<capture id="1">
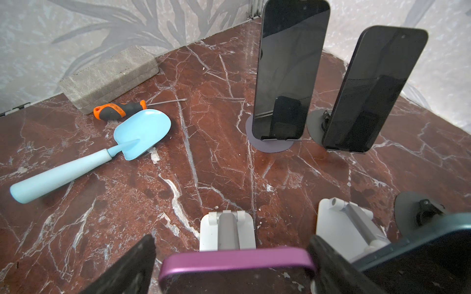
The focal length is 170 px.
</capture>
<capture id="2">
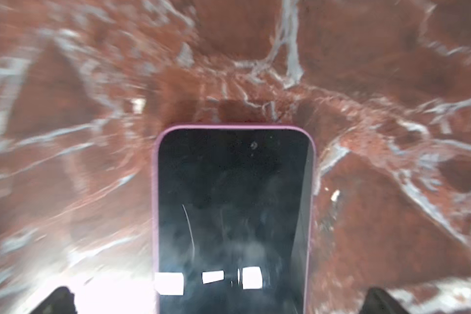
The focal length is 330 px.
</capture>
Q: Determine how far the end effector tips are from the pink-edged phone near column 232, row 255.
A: Something like 6.2 cm.
